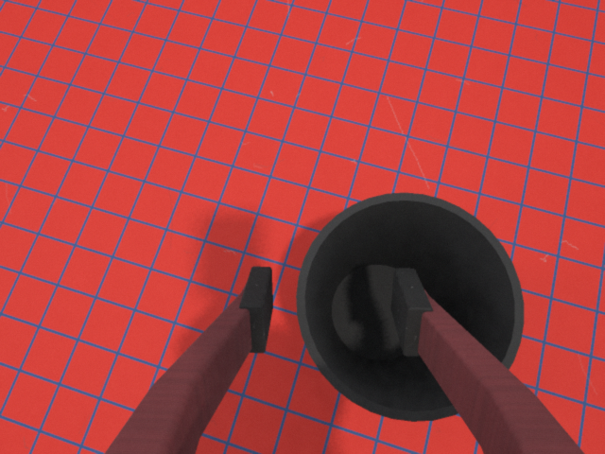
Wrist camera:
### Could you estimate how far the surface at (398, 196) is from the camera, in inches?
5.9

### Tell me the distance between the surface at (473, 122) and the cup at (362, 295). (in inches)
4.7

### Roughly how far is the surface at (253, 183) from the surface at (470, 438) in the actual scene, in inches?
6.6

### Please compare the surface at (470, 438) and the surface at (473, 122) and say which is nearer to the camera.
surface at (470, 438)

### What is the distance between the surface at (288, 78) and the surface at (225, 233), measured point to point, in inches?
3.9

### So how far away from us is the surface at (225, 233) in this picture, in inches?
8.9

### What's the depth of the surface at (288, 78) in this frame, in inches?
9.8

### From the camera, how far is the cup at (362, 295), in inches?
8.3

